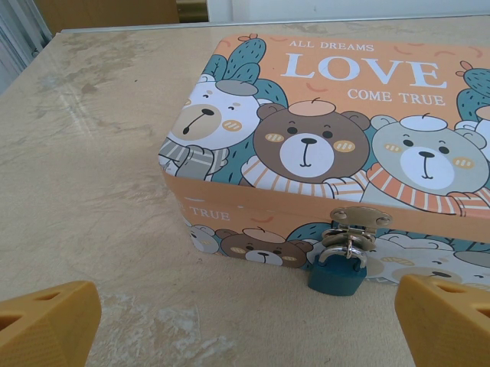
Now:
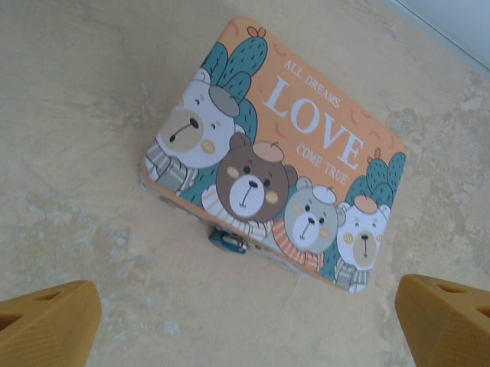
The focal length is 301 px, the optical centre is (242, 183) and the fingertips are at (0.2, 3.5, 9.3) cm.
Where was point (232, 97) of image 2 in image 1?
[243, 82]
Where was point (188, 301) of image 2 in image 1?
out of view
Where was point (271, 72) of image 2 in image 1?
[278, 53]
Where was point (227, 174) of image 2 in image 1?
[268, 141]
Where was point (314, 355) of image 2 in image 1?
out of view
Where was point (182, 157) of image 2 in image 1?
[203, 142]
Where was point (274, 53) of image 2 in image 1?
[274, 42]
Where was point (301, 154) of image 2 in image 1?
[357, 98]
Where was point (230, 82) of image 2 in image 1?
[236, 73]
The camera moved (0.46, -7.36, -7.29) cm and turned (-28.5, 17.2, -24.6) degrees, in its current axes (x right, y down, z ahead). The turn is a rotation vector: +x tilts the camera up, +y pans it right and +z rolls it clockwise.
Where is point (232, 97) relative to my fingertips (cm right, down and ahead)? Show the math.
Match in image 1: (243, 82)
Lens distortion: small
Without the rotation = (243, 82) rotated by (28.5, -17.2, 24.6) degrees = (236, -150)
Parallax in y = -150 - 97 = -247 px
Pixels from centre = -150 - 183 = -333 px
Depth = (focal length × move down - pixels from centre × move ahead) / parallax = (301 × (-7.36) - (-333) × (-7.29)) / (-247) = (-2215.36 - 2427.57) / (-247) = -4642.93 / (-247) = 18.8 cm
Right of the camera = (x - centre x) × depth / focal length = (232 - 242) × 18.8 / 301 = -0.6 cm
Down from the camera = (y - centre y) × depth / focal length = (97 - 183) × 18.8 / 301 = -5.4 cm
From the fingertips = (right, down, depth) - fingertips = (-0.6, -5.4, 18.8) - (0.2, 3.5, 9.3) = (-0.8, -8.9, 9.5) cm
Between the fingers? no
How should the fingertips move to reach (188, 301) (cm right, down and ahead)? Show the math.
Match in image 1: out of view, so can't triangulate
Estimated depth ≈ 23.4 cm
Right of the camera = (x - centre x) × depth / focal length = (188 - 242) × 23.4 / 301 = -4.2 cm
Down from the camera = (y - centre y) × depth / focal length = (301 - 183) × 23.4 / 301 = 9.2 cm
From the fingertips = (right, down, depth) - fingertips = (-4.2, 9.2, 23.4) - (0.2, 3.5, 9.3) = (-4.4, 5.7, 14.1) cm
Between the fingers? no
